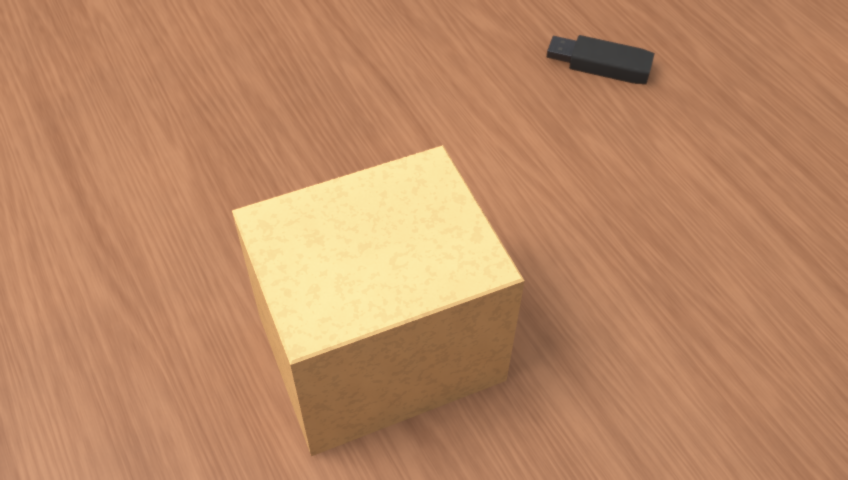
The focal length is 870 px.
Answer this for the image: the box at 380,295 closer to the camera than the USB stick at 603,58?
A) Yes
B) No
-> A)
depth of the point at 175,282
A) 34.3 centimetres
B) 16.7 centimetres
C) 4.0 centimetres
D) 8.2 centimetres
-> A)
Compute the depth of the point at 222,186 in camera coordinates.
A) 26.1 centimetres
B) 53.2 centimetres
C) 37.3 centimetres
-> C)
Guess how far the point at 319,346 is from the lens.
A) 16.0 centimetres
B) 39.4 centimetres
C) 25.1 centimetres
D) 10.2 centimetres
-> C)
